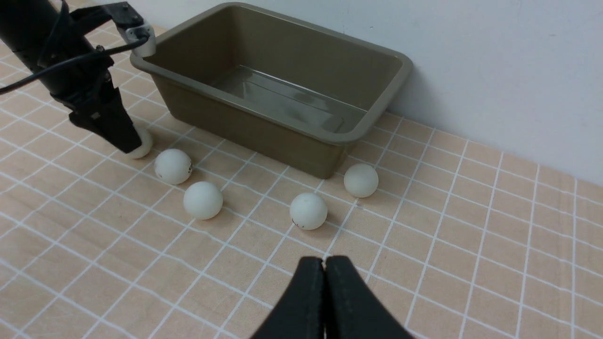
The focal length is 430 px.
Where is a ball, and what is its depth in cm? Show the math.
Location: (308, 205)
Edges: (289, 211), (327, 211)
Apparent size = 327 - 289 = 38 px
Real size ≈ 3.9 cm
Depth = focal length × real size / apparent size = 430 × 3.9 / 38 = 44.1 cm
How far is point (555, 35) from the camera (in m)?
0.484
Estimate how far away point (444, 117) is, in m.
0.611
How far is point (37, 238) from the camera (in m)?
0.421
